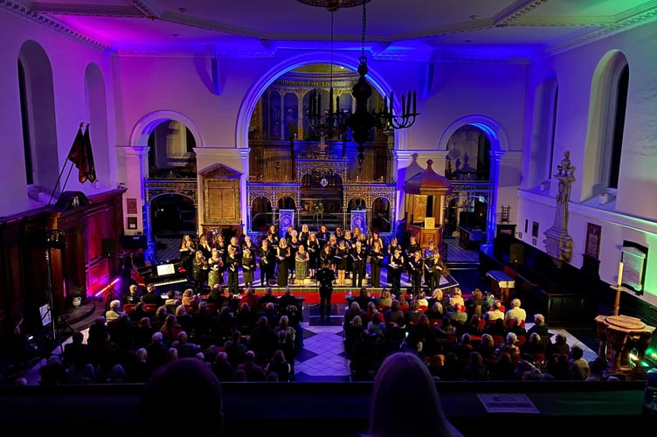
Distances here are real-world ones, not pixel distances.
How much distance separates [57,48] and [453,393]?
13.4 m

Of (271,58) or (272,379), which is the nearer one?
(272,379)

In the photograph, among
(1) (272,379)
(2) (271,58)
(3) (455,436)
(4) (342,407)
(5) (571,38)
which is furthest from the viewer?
(2) (271,58)

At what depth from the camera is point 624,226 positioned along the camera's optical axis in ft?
36.7

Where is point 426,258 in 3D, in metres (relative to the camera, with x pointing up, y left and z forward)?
(-1.14, -2.82, 13.83)

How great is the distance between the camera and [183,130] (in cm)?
2292

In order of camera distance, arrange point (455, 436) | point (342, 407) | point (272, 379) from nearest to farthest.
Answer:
point (455, 436) < point (342, 407) < point (272, 379)

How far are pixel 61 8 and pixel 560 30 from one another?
1238cm

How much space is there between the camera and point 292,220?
1758 cm

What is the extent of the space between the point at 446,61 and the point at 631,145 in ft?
25.0

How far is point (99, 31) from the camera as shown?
1366 cm

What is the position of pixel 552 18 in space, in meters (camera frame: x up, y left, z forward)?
(4.74, -5.33, 11.44)

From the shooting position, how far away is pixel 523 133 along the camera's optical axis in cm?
1750

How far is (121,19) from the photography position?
1205 centimetres

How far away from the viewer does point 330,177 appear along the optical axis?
876 inches

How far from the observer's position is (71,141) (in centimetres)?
1301

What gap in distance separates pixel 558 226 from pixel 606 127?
116 inches

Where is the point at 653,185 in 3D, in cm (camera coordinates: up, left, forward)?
(70, -695, 1030)

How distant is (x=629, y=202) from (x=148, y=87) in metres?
14.8

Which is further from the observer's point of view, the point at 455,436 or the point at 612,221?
the point at 612,221

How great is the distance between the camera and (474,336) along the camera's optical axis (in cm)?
898

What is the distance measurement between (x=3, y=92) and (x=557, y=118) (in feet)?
47.9
